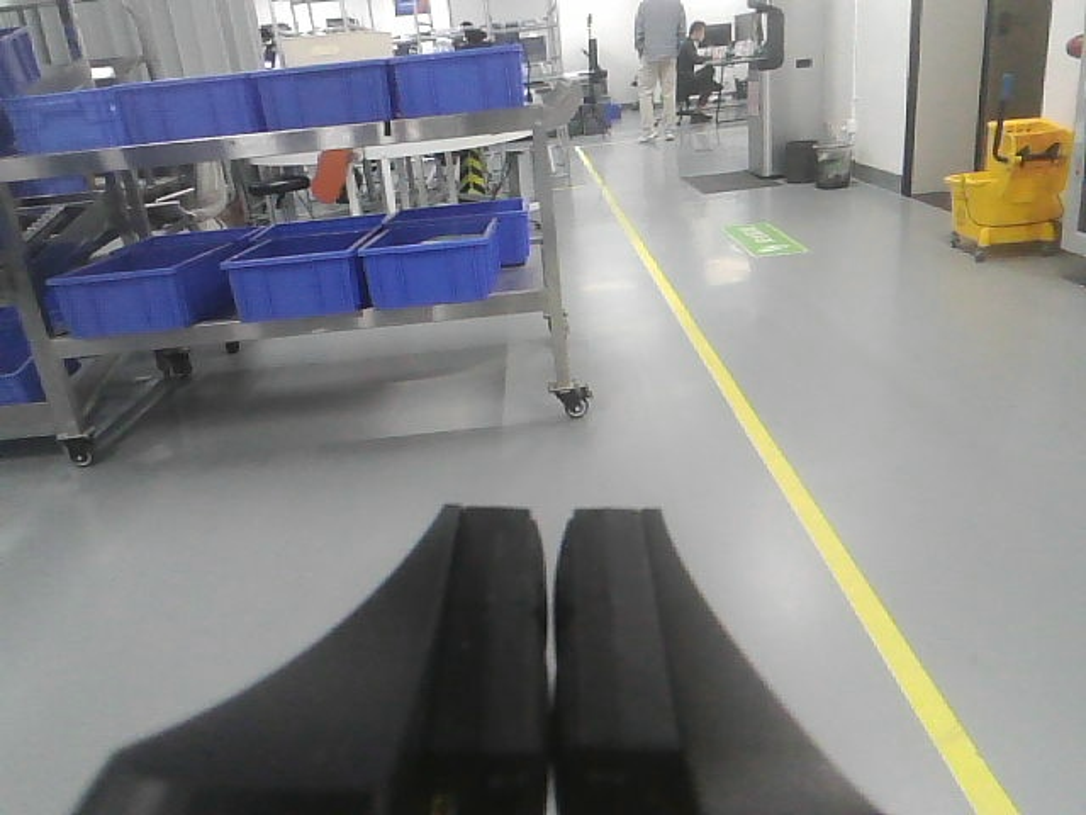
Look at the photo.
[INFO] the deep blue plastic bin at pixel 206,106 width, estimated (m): 0.15
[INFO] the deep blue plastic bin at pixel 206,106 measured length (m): 0.37
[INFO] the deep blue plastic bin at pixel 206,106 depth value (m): 2.25
